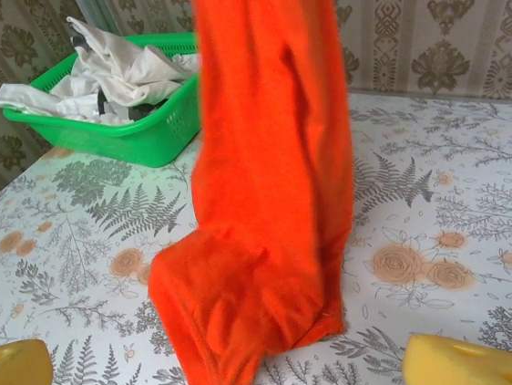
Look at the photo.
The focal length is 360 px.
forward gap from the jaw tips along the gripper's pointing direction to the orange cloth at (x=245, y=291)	18.1 cm
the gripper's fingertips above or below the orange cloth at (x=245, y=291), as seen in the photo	below
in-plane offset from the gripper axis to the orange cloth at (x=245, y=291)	right: 1.9 cm, down: 11.4 cm
